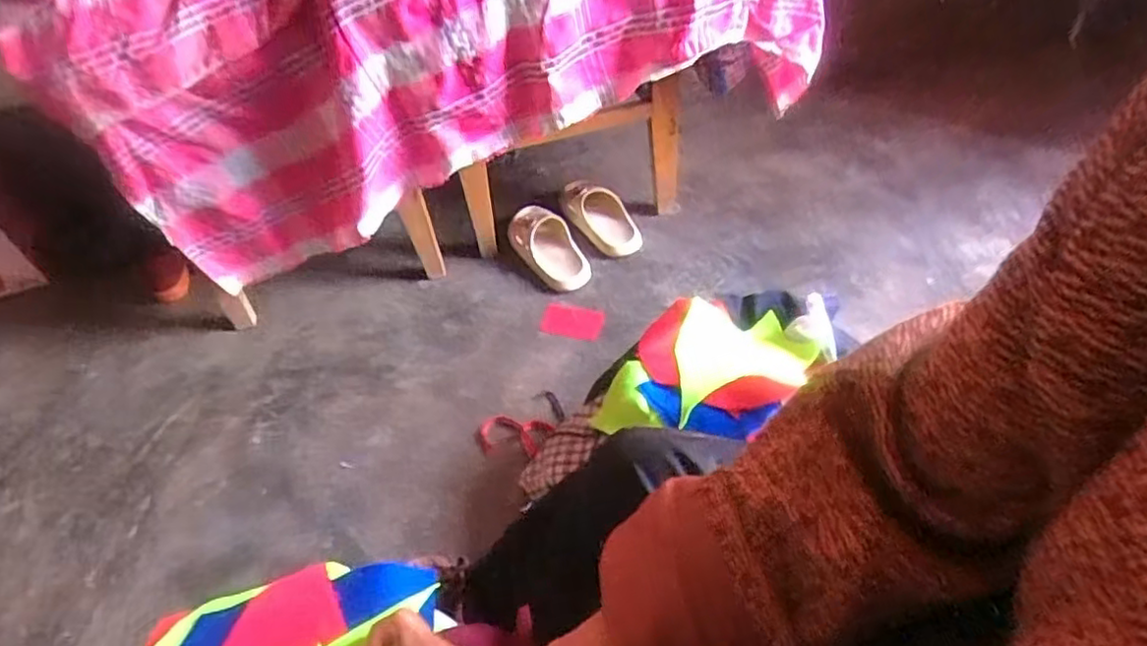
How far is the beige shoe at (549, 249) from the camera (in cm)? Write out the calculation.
Edges: (520, 209), (579, 289)
Physical size across the view ≈ 17.7 cm
Apparent size = √((579 - 520)² + (289 - 209)²) = 99 px
Focal length ≈ 680 px
Depth = focal length · physical size / apparent size = 680 · 17.7 / 99 = 121.6 cm
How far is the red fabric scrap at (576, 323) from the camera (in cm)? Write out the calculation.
Edges: (542, 315), (603, 327)
Physical size across the view ≈ 10.4 cm
Apparent size = √((603 - 542)² + (327 - 315)²) = 62 px
Depth = focal length · physical size / apparent size = 680 · 10.4 / 62 = 114.1 cm
